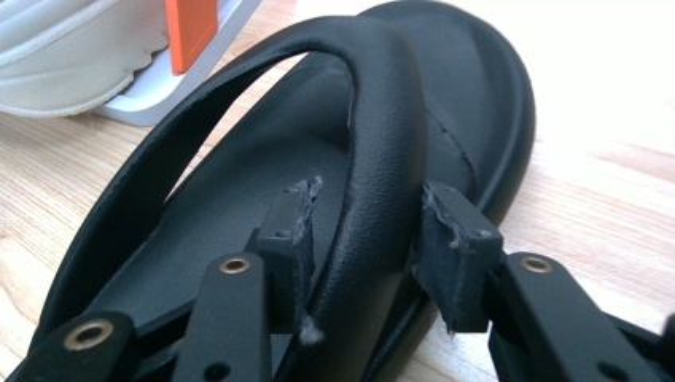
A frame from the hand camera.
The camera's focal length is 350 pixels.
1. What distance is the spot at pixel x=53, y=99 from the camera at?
16.8 cm
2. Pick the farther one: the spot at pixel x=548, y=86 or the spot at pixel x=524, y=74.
the spot at pixel x=548, y=86
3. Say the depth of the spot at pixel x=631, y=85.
15.5 cm
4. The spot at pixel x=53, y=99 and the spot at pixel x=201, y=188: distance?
9.2 cm
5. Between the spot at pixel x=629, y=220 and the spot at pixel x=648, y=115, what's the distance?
5.3 cm
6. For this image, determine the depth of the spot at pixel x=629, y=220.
12.9 cm
